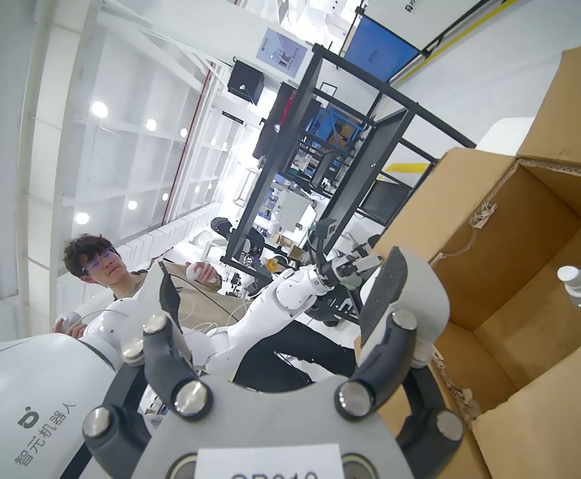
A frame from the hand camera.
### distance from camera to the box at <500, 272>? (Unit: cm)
29.9 cm.

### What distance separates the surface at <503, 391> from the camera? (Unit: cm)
23.6 cm.

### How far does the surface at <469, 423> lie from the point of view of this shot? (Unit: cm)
17.5 cm.

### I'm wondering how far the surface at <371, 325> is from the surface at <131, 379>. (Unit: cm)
8.6 cm.

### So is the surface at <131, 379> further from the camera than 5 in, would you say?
Nope.

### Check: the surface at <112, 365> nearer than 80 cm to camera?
Yep.

